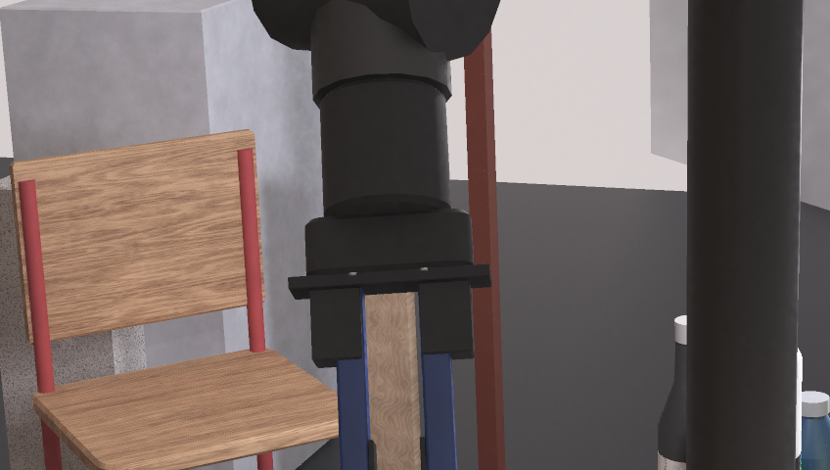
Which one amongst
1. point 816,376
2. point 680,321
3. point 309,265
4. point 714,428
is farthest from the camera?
point 816,376

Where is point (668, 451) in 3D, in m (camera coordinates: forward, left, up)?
(1.641, -0.213, -0.182)

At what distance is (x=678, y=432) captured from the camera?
162.9cm

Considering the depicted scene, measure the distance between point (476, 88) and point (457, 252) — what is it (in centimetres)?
239.6

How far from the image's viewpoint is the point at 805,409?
5.479 feet

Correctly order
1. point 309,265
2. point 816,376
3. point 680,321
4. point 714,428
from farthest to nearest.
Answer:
point 816,376 → point 680,321 → point 714,428 → point 309,265

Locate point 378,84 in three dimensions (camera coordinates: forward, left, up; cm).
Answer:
(92.9, 1.7, 7.2)

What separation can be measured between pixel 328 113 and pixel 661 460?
2.605ft

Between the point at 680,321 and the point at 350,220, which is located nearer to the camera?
the point at 350,220

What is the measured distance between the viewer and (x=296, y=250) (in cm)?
403.0

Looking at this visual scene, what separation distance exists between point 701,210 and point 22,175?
7.020ft

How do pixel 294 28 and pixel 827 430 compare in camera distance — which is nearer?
pixel 294 28

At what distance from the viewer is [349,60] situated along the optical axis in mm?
934

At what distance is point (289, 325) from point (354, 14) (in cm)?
310.3

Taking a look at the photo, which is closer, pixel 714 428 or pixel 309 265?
pixel 309 265

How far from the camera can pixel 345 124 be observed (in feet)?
3.052

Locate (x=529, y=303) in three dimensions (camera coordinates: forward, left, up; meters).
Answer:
(5.171, -0.302, -0.180)

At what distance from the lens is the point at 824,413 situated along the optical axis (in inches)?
65.80

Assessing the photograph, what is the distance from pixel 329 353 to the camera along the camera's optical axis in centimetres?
91.9

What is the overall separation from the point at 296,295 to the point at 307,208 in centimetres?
313.9

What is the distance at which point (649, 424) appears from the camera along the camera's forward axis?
4266 mm

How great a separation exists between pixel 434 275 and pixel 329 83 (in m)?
0.106

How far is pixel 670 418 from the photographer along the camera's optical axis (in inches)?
64.41
